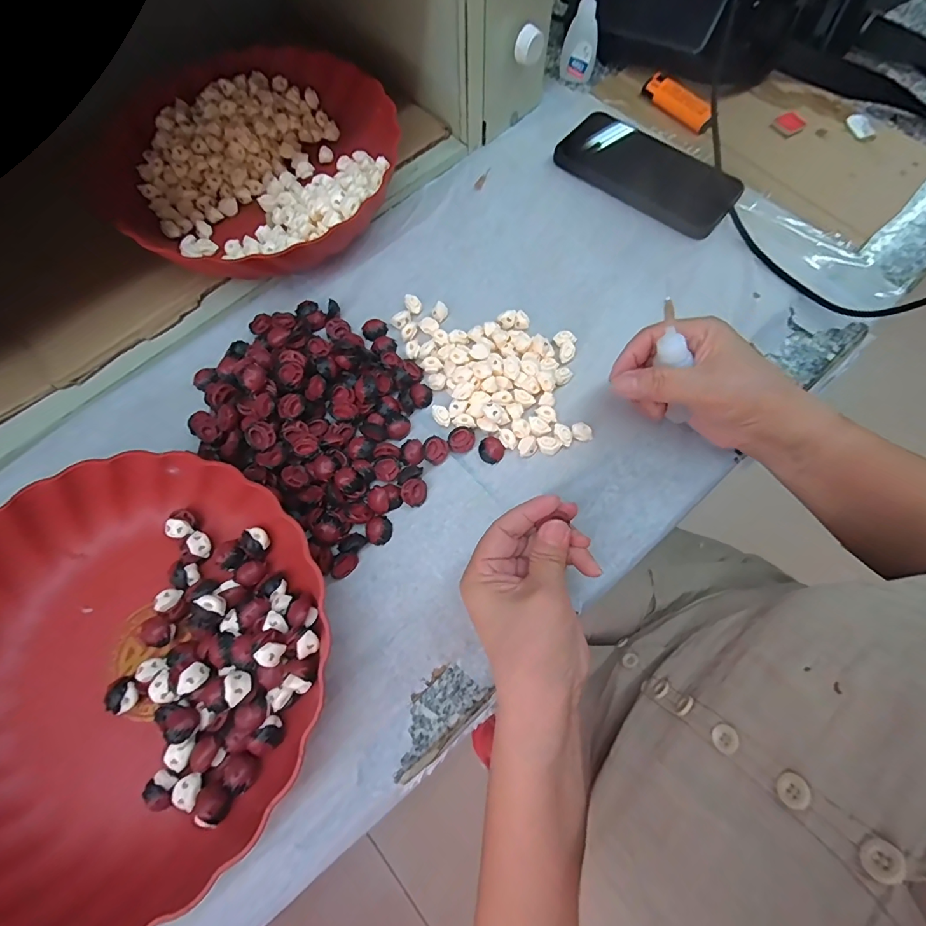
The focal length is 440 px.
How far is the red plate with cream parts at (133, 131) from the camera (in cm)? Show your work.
Edges: (92, 162), (395, 162)
True size across the view ≈ 26.9 cm
Size in pixels = 395 - 92 = 303 px
Distance = focal length * true size / size in pixels = 440 * 26.9 / 303 = 39.1 cm
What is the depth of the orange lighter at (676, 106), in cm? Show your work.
Edges: (646, 81), (709, 124)
True size across the view ≈ 7.7 cm
Size in pixels = sqrt((709 - 646)^2 + (124 - 81)^2) = 76 px
Distance = focal length * true size / size in pixels = 440 * 7.7 / 76 = 44.6 cm
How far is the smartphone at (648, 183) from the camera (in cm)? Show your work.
Edges: (569, 134), (725, 215)
True size across the view ≈ 16.5 cm
Size in pixels = sqrt((725 - 569)^2 + (215 - 134)^2) = 176 px
Distance = focal length * true size / size in pixels = 440 * 16.5 / 176 = 41.2 cm
